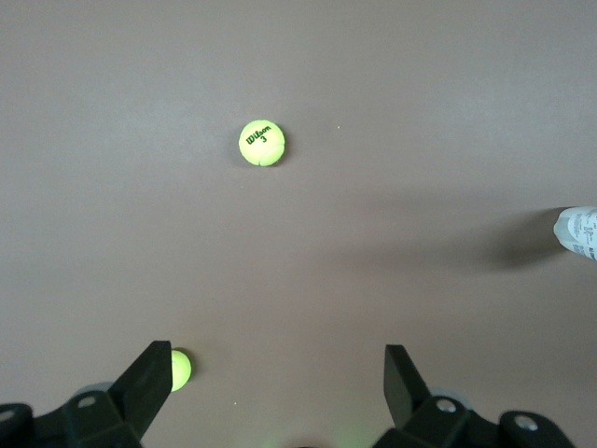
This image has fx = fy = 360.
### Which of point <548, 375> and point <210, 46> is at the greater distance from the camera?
point <548, 375>

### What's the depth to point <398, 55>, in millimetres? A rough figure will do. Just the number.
555

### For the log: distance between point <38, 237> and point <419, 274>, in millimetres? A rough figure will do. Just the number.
656

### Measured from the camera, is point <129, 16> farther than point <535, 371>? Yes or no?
No.

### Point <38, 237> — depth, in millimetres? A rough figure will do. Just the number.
614

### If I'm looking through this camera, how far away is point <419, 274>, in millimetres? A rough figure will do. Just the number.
621

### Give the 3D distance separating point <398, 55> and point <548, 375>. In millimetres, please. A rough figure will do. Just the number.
622

